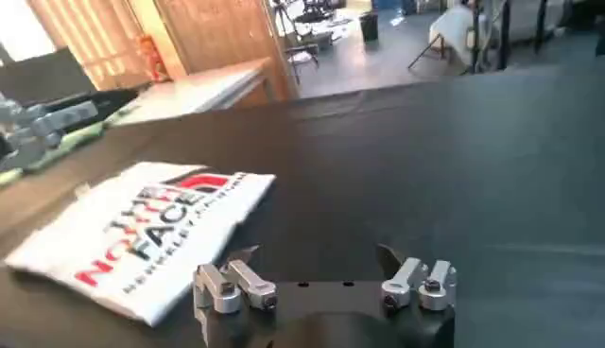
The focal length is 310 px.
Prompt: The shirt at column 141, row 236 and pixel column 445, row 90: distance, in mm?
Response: 521

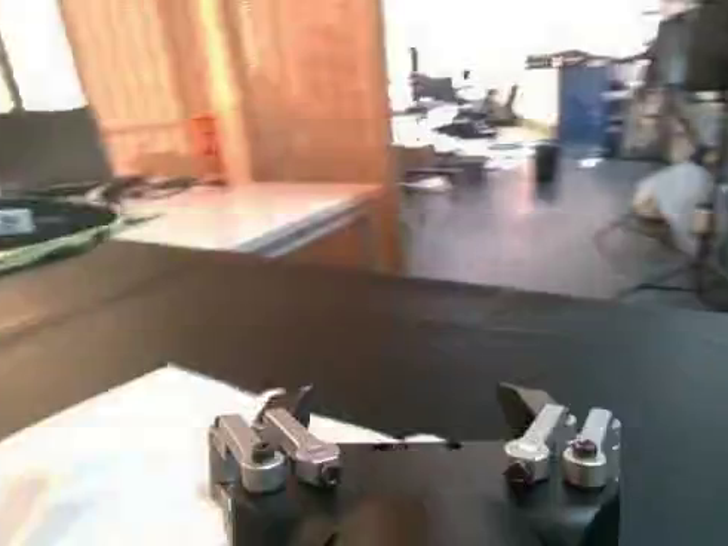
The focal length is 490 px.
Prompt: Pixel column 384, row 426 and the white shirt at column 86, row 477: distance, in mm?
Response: 205

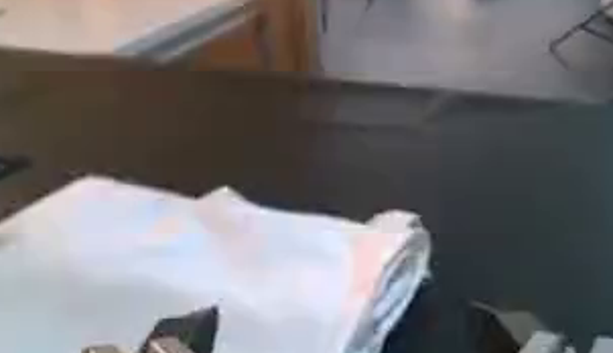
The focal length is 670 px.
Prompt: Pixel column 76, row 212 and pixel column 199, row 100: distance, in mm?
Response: 280

